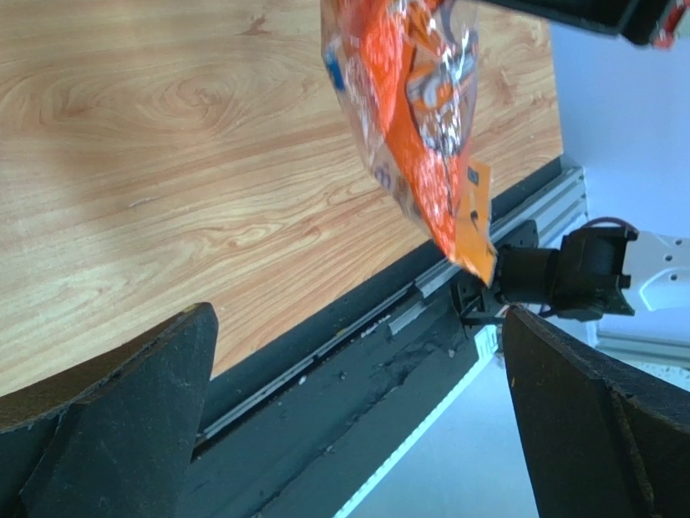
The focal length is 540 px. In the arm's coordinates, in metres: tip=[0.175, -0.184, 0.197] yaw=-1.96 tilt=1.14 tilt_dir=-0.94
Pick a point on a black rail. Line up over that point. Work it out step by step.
Black rail: pixel (359, 343)
Where the gripper would land: (78, 286)
Offset right in the picture ≈ 0.221 m
Offset up in the picture ≈ -0.054 m
Picture right, in the arm's axes = (cos(yaw), sin(yaw)) = (cos(-1.96), sin(-1.96)) = (-0.379, -0.925)
Picture up, in the arm's axes = (-sin(yaw), cos(yaw)) = (0.925, -0.379)
Move = offset right × picture right + offset up × picture up = 0.221 × (-0.379, -0.925) + (-0.054) × (0.925, -0.379) = (-0.134, -0.184) m
Goal = tip + move = (0.175, -0.184) + (-0.134, -0.184) = (0.041, -0.368) m
Distance to move = √((-0.134)² + (-0.184)²) = 0.228 m
Lined up before moving (within 0.02 m)? 0.228 ≥ 0.02, so no
